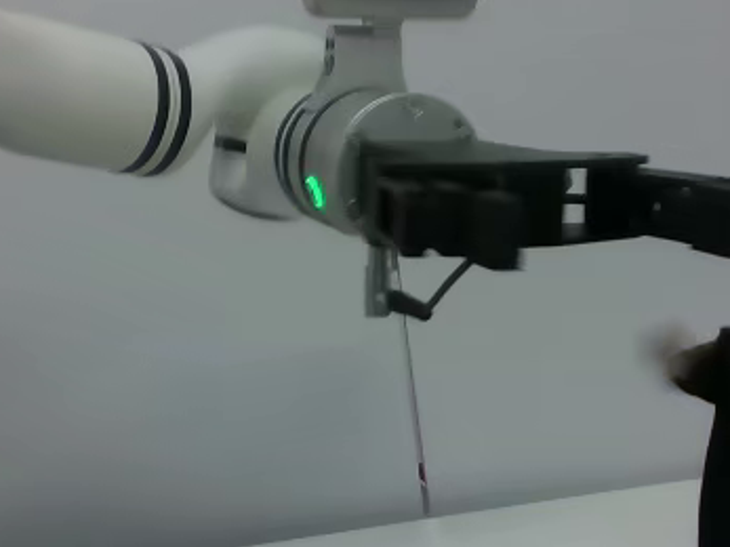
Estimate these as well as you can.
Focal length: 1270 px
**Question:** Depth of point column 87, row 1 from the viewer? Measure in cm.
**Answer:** Depth: 78.5 centimetres.

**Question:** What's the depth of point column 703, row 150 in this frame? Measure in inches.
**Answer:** Around 32.3 inches.

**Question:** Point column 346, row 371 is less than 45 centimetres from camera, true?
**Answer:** no

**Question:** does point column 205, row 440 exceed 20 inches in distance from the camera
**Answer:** yes

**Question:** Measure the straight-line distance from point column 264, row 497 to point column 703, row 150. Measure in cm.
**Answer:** That's roughly 36.7 centimetres.

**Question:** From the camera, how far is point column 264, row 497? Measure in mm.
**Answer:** Estimated at 850 millimetres.

